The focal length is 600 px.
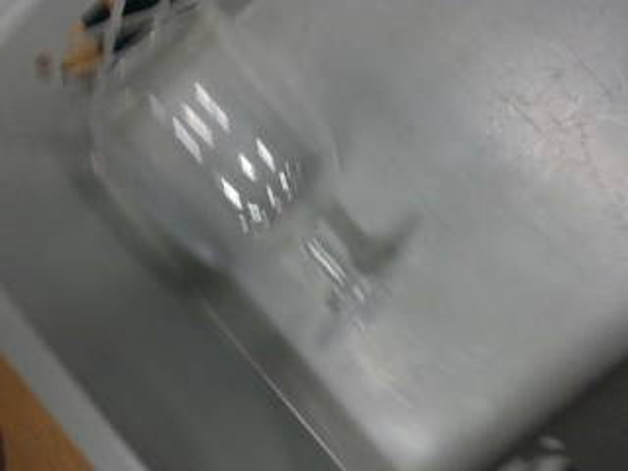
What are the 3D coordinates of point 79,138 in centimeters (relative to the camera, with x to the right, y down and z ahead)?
(-12.3, -4.8, 30.5)

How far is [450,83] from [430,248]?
0.272 ft

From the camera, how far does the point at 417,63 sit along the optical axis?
11.83 inches

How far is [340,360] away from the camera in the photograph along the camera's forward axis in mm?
319

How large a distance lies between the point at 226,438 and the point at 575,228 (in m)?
0.193

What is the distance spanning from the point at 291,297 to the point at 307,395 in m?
0.054

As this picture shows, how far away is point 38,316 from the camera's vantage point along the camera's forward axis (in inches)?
8.69

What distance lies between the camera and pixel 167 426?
0.776 ft

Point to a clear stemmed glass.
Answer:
(246, 187)

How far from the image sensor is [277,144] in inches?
11.12

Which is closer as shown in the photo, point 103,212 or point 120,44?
point 120,44

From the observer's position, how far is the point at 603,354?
30.1cm

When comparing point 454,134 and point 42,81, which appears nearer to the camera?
point 42,81

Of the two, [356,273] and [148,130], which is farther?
[356,273]

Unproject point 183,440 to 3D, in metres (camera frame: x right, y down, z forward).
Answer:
(-0.055, 0.081, 0.238)

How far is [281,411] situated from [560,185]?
0.598 feet

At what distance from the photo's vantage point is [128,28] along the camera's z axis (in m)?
0.254

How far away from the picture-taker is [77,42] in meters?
0.239
